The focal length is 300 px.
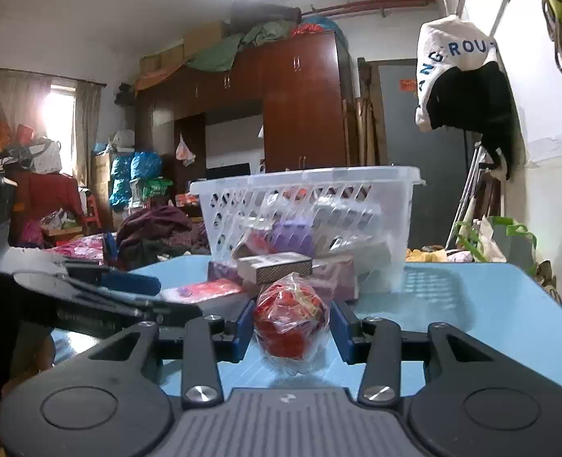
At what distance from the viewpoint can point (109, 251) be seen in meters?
1.08

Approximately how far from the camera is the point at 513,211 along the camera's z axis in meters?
1.15

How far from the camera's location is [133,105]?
3.59m

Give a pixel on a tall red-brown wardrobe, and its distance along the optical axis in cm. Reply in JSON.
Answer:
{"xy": [296, 101], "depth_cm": 258.2}

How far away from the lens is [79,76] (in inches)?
117.65

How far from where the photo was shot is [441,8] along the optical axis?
206.9 cm

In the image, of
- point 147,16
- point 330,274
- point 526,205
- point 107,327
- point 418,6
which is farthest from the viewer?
point 147,16

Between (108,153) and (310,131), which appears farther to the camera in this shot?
(108,153)

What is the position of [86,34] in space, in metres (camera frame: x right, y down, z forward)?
(-2.625, -2.594, 2.779)

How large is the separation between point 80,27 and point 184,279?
4.23m

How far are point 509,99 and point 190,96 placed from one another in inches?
120.17

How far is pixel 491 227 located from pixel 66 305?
0.93 metres

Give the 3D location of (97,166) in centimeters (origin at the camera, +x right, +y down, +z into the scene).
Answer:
(-237.3, -80.0, 333.6)

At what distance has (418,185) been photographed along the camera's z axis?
254.3 centimetres

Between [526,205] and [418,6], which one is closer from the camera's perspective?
[526,205]

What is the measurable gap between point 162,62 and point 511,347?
162.64 inches

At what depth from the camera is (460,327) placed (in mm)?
202

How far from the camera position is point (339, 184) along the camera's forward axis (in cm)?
28.4

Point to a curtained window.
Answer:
(59,113)
